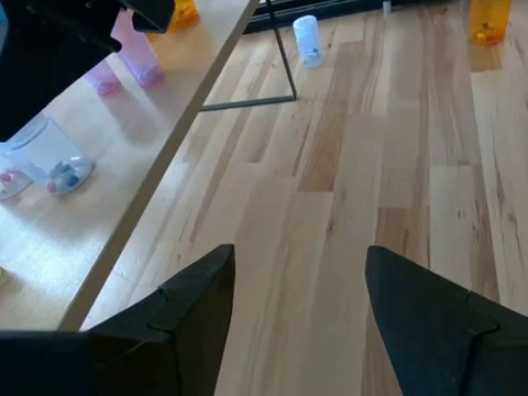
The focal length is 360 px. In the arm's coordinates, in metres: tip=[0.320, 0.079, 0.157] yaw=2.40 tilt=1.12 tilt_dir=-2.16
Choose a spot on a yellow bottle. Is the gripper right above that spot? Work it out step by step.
Yellow bottle: at (486, 20)
Where the gripper would land: below the image
Gap right in the image ~ 0.204 m
Gap up in the image ~ 0.375 m
Image right, in the arm's axes = (cos(yaw), sin(yaw)) = (cos(2.40), sin(2.40)) = (-0.737, 0.675)
Image up, in the arm's axes = (-sin(yaw), cos(yaw)) = (-0.675, -0.737)
Move = gap right * image right + gap up * image up = 0.204 * (-0.737, 0.675) + 0.375 * (-0.675, -0.737) = (-0.403, -0.139) m
Goal = tip + move = (0.320, 0.079) + (-0.403, -0.139) = (-0.083, -0.060) m
Distance to move = sqrt((-0.403)**2 + (-0.139)**2) = 0.426 m
Lined up (within 0.02 m)? 0.426 >= 0.02, so no
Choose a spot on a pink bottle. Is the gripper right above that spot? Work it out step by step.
Pink bottle: at (136, 55)
Where the gripper would land: below the image
Gap right in the image ~ -0.123 m
Gap up in the image ~ 0.210 m
Image right, in the arm's axes = (cos(yaw), sin(yaw)) = (cos(2.40), sin(2.40)) = (-0.737, 0.675)
Image up, in the arm's axes = (-sin(yaw), cos(yaw)) = (-0.675, -0.737)
Move = gap right * image right + gap up * image up = -0.123 * (-0.737, 0.675) + 0.210 * (-0.675, -0.737) = (-0.051, -0.238) m
Goal = tip + move = (0.320, 0.079) + (-0.051, -0.238) = (0.269, -0.159) m
Distance to move = sqrt((-0.051)**2 + (-0.238)**2) = 0.243 m
Lined up (within 0.02 m)? 0.243 >= 0.02, so no
